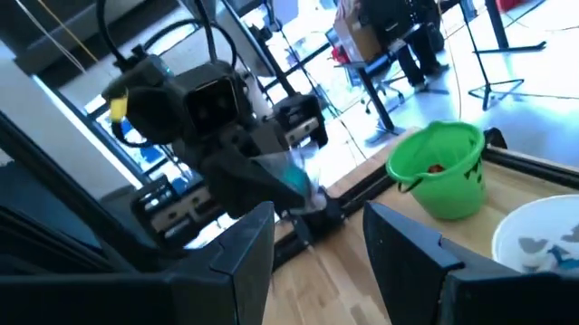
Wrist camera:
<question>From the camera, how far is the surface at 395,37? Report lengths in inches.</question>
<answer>Depth: 86 in.</answer>
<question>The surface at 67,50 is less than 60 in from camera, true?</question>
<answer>no</answer>
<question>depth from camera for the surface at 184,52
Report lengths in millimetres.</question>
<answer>The depth is 2878 mm.</answer>
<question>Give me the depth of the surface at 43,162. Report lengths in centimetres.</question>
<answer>Roughly 53 cm.</answer>
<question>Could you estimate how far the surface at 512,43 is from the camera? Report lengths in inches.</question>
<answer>I'd say 109 in.</answer>
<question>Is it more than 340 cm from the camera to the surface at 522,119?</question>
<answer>no</answer>
